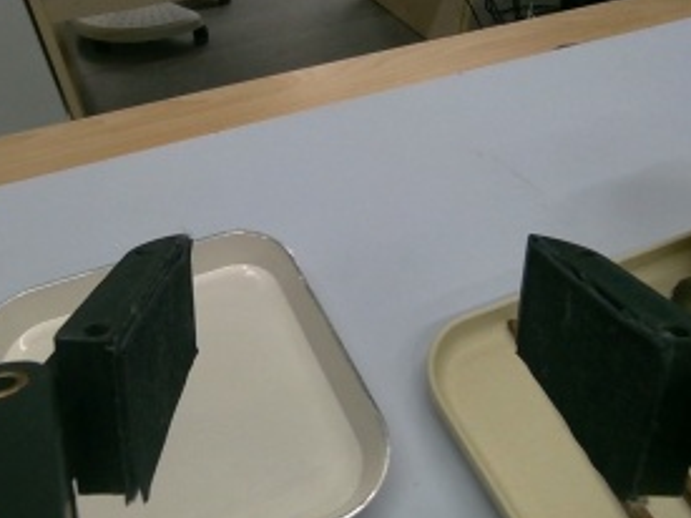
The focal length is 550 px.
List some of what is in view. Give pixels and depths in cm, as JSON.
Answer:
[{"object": "dish", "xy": [257, 403], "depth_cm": 23.0}, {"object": "beige tray", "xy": [488, 423], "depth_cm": 22.6}]

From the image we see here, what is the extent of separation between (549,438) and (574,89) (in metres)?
0.29

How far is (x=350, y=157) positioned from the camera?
0.35m

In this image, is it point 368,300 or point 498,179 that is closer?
point 368,300

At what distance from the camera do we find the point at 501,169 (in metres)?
0.35

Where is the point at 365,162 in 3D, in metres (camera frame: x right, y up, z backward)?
(0.012, 0.062, -0.350)

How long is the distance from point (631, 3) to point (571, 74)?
0.762 feet

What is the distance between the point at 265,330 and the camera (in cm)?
25.6

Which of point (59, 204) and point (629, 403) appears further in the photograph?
point (59, 204)

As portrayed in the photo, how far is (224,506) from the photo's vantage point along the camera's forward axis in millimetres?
201

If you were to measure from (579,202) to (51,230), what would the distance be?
30.6 cm

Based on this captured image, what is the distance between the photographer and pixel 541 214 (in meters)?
0.32

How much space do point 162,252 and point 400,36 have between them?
187.5 cm

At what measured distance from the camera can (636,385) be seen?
0.07m

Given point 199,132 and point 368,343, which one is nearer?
point 368,343

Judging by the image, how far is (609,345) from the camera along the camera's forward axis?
0.262ft

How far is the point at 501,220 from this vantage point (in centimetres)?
31.6

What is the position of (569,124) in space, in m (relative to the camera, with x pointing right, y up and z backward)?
(0.154, 0.093, -0.387)
